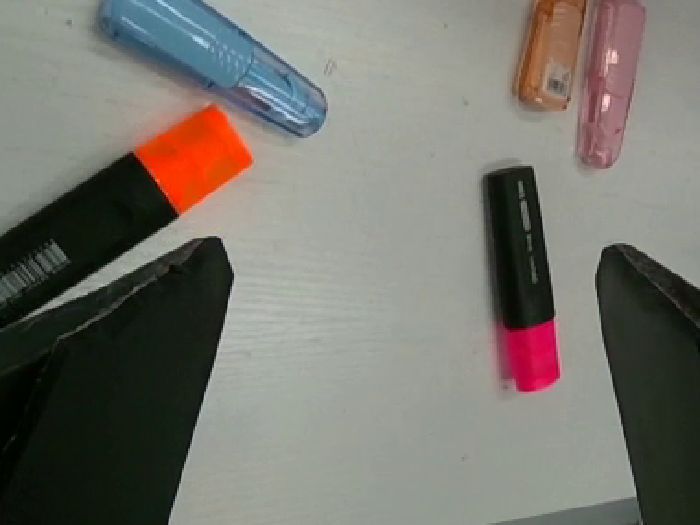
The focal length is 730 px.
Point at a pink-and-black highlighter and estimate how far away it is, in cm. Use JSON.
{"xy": [525, 303], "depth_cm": 33.1}
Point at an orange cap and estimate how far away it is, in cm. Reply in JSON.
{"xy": [201, 151], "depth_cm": 24.5}
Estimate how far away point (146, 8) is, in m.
0.233
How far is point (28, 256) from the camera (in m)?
0.222
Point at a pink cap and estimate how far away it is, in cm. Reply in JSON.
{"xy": [533, 354], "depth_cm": 33.6}
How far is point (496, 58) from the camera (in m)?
0.327
